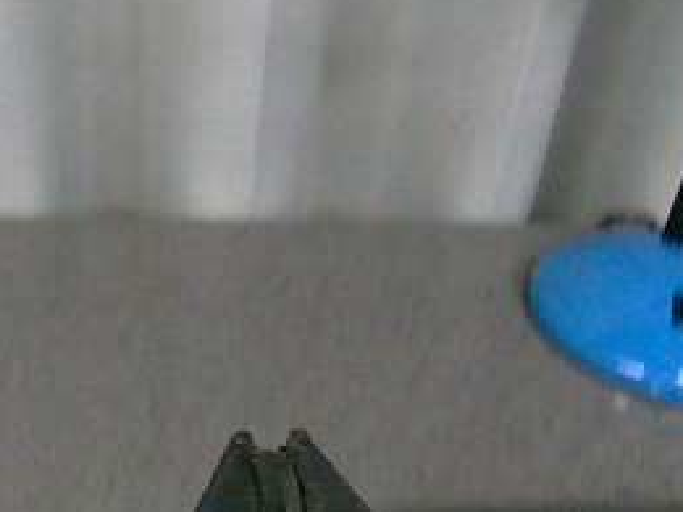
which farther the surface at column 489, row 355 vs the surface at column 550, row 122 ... The surface at column 550, row 122.
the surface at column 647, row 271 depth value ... 57.8 centimeters.
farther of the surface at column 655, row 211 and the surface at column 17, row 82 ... The surface at column 655, row 211.
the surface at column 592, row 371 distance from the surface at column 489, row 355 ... 4.9 centimeters.
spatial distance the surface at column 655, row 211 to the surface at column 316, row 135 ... 21.2 centimeters.
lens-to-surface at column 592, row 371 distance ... 54.2 centimeters.
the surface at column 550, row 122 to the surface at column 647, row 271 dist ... 10.7 centimeters.
